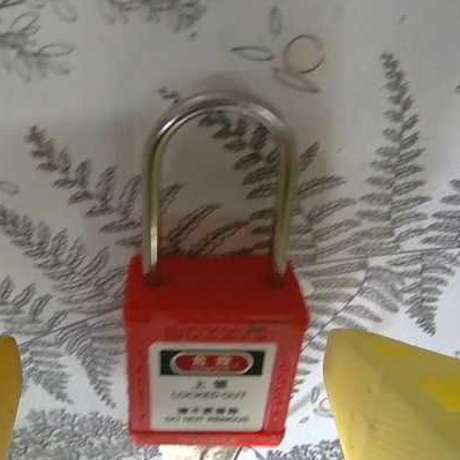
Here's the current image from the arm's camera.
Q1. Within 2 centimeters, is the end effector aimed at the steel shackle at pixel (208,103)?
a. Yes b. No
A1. b

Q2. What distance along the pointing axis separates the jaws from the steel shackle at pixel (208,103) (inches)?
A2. 0.7 inches

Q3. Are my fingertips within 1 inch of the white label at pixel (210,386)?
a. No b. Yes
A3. b

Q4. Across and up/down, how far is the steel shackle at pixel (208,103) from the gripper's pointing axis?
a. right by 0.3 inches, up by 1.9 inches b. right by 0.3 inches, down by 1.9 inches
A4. a

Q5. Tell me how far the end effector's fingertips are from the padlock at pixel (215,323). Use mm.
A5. 11 millimeters

